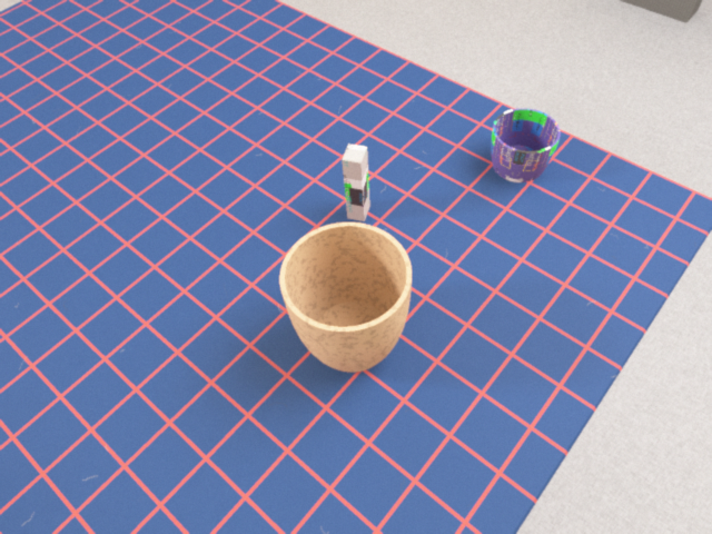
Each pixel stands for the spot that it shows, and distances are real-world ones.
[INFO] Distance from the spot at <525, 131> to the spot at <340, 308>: 26.6 cm
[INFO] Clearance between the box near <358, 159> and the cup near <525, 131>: 12.6 cm
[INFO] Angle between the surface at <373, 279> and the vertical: 11 degrees
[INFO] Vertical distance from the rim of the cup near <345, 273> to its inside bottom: 8.6 cm
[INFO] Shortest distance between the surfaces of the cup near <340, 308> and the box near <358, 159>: 7.7 cm
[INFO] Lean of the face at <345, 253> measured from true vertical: 3 degrees
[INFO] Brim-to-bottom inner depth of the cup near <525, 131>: 4.2 cm
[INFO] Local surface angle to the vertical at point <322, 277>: 9 degrees
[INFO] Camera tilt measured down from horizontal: 55 degrees
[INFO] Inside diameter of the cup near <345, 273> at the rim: 8.4 cm
